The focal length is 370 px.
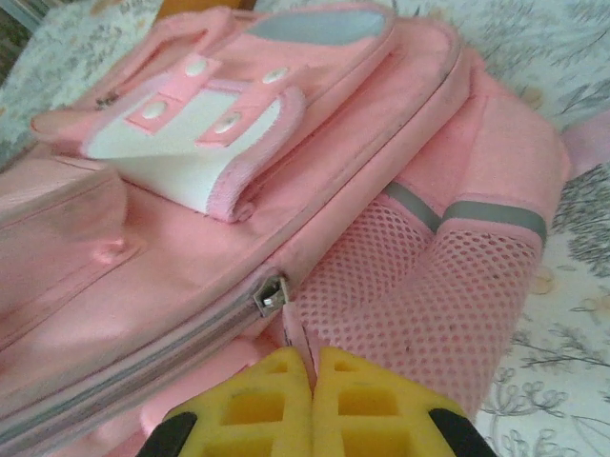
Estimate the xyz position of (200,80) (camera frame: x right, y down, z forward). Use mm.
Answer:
(-54, -75, 187)

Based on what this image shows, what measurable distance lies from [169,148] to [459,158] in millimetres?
136

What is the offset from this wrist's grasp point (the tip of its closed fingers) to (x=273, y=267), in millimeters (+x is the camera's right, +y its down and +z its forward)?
(-12, -23, 28)

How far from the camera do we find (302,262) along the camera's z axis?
12.7cm

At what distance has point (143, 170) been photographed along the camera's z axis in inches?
6.30

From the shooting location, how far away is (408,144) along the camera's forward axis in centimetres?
15.9

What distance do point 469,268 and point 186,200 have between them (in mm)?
112

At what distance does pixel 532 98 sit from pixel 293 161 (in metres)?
0.17

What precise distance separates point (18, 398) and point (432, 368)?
0.12m

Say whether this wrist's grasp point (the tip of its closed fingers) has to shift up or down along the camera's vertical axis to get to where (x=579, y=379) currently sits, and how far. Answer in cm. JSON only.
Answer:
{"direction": "down", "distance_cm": 3.3}

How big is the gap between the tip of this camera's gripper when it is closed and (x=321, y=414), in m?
0.03

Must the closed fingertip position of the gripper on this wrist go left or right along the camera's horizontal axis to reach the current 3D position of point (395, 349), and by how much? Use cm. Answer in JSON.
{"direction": "right", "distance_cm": 2.8}

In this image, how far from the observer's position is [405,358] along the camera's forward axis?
12.3 cm

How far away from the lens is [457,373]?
122 millimetres

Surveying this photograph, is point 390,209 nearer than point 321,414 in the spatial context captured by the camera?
No

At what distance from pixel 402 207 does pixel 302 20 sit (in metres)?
0.13

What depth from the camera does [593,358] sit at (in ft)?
0.55

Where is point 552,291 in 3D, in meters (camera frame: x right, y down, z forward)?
(0.123, 0.032, 0.185)

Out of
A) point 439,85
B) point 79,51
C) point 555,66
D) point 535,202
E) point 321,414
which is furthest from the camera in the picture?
point 79,51

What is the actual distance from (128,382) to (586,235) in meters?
0.21

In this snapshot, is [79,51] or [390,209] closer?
[390,209]

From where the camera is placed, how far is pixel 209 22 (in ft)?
0.87

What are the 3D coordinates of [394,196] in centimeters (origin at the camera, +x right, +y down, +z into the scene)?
(3.9, -1.4, 16.8)

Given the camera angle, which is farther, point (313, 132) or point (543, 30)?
point (543, 30)

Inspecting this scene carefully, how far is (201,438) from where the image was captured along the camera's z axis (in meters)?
0.06

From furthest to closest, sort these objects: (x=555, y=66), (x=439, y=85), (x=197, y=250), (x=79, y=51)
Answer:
(x=79, y=51) > (x=555, y=66) > (x=439, y=85) > (x=197, y=250)

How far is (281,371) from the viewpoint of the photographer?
0.263 feet
